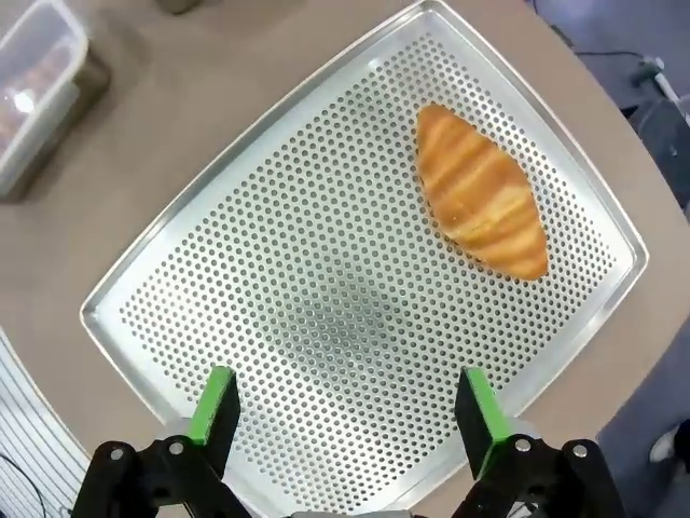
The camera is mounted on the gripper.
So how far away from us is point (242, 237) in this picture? 28.5 cm.
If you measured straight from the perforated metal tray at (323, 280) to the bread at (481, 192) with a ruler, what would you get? 12.7 cm.
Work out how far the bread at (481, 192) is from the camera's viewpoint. 23.9 cm.
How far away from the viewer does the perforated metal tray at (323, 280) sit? 28.6 cm.
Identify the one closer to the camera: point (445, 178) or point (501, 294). Point (445, 178).
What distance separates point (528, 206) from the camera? 24.3 cm.
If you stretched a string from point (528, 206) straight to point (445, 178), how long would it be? 6.0 cm.
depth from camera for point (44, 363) 28.7 cm.
